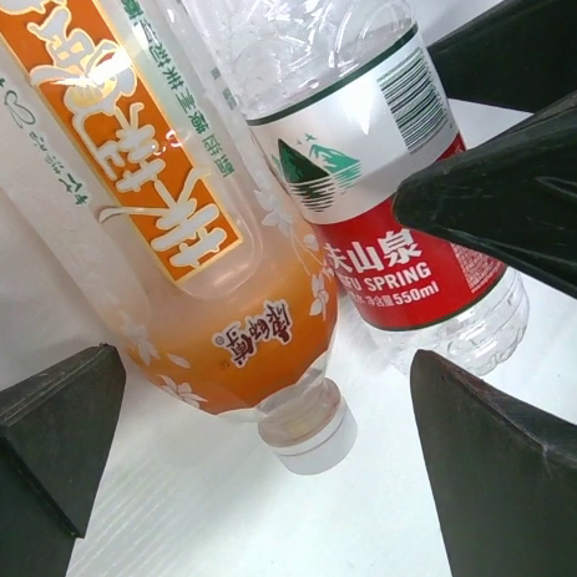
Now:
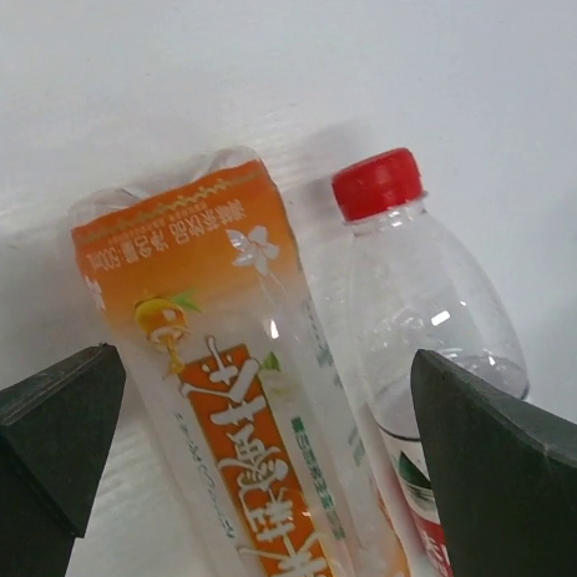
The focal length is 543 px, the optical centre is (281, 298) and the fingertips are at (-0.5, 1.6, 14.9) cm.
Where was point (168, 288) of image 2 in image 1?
out of view
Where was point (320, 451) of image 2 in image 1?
[173, 48]
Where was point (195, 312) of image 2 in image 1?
out of view
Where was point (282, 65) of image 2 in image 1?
out of view
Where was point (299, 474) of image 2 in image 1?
[150, 84]
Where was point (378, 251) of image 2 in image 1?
out of view
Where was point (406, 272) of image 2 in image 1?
out of view
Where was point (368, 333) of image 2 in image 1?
out of view
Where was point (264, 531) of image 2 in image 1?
[126, 176]
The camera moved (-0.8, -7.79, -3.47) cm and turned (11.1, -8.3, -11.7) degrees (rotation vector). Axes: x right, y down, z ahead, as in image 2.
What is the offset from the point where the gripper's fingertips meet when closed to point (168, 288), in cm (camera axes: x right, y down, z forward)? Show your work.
In image 1: out of view, so can't triangulate
Estimated depth ≈ 14.2 cm
Right of the camera = (x - centre x) · depth / focal length = (168 - 281) · 14.2 / 543 = -3.0 cm
Down from the camera = (y - centre y) · depth / focal length = (288 - 298) · 14.2 / 543 = -0.3 cm
From the fingertips = (right, down, depth) - fingertips = (-3.0, -0.3, 14.2) - (-0.5, 1.6, 14.9) = (-2.5, -1.9, -0.7) cm
Would closing now pinch that exact spot? no
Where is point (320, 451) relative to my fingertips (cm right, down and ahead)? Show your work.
In image 1: (173, 48)
Lens distortion: small
Without the rotation = (173, 48) rotated by (-11.1, 8.3, 11.7) degrees = (296, 161)
Shift in y = 161 - 451 = -290 px
Pixels from centre = 161 - 298 = -137 px
Depth = (focal length · move down - pixels from centre · move ahead) / shift = (543 · (-7.79) - (-137) · (-3.47)) / (-290) = (-4229.97 - 475.39) / (-290) = -4705.36 / (-290) = 16.2 cm
Right of the camera = (x - centre x) · depth / focal length = (320 - 281) · 16.2 / 543 = 1.2 cm
Down from the camera = (y - centre y) · depth / focal length = (451 - 298) · 16.2 / 543 = 4.6 cm
From the fingertips = (right, down, depth) - fingertips = (1.2, 4.6, 16.2) - (-0.5, 1.6, 14.9) = (1.7, 3.0, 1.3) cm
Would closing now pinch that exact spot? no
